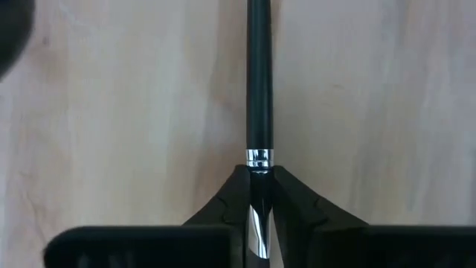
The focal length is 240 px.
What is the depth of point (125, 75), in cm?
11.7
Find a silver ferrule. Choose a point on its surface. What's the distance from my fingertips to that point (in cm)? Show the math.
Where the fingertips would meet: at (261, 178), depth ≈ 11.0 cm
Silver ferrule: at (260, 156), depth ≈ 10.1 cm
Ahead = object depth - fingertip depth = 10.1 - 11.0 = -0.9 cm
Right of the fingertips ≈ -0.1 cm
Down from the fingertips ≈ -1.1 cm
Straight-line distance = √(ahead² + right² + down²) = √((-0.9)² + (-0.1)² + (-1.1)²) = 1.4 cm
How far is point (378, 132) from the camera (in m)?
0.105
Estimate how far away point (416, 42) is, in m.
0.101
